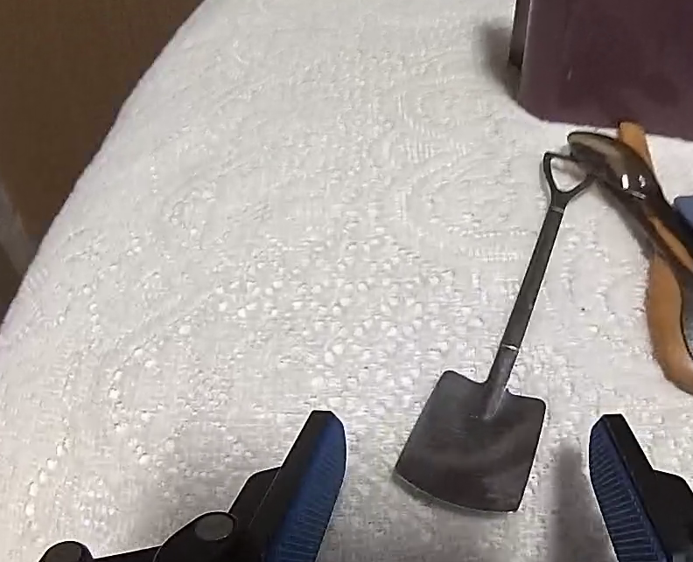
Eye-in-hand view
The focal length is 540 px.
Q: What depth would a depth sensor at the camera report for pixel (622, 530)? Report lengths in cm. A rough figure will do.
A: 8 centimeters
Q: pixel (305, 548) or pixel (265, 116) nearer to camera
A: pixel (305, 548)
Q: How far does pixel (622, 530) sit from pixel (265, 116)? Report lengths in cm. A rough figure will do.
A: 22 centimeters
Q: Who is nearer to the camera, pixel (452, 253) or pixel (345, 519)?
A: pixel (345, 519)
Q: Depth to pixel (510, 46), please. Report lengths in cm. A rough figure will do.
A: 27 centimeters
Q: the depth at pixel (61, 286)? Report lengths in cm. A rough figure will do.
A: 17 centimeters
